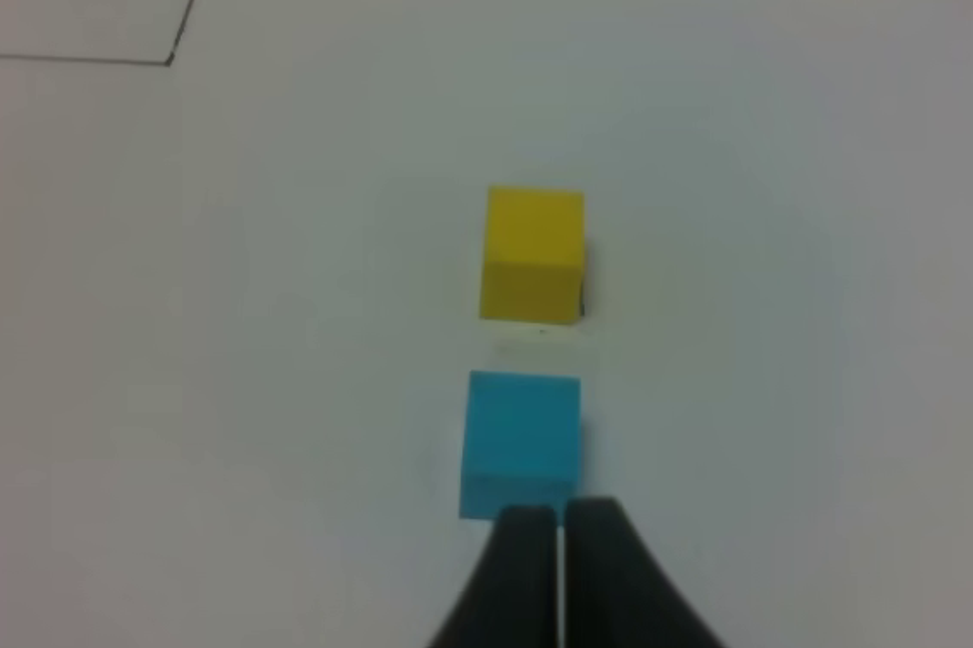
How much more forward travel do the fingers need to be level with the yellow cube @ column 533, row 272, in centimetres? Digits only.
27.7
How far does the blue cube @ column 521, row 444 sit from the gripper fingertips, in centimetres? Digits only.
23.6
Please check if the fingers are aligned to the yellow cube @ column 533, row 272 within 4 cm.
no
